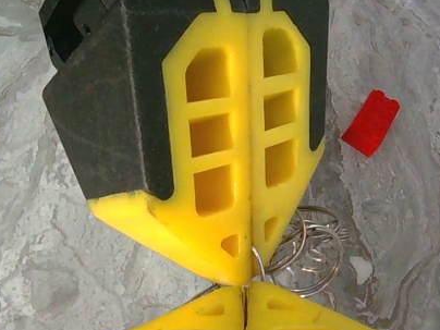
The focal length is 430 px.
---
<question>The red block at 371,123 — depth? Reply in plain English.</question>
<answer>From where the picture was taken, the red block at 371,123 is about 0.39 metres away.</answer>
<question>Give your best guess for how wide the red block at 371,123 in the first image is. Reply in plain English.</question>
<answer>A gripper closing on the red block at 371,123 in the first image needs an opening of about 0.03 metres.</answer>
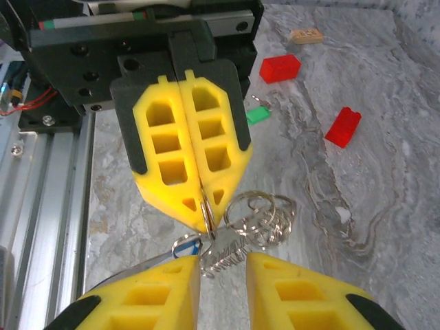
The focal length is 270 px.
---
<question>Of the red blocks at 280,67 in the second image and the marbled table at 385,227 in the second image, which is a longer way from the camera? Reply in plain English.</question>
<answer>Of the red blocks at 280,67 in the second image and the marbled table at 385,227 in the second image, the one with the larger depth is the red blocks.</answer>
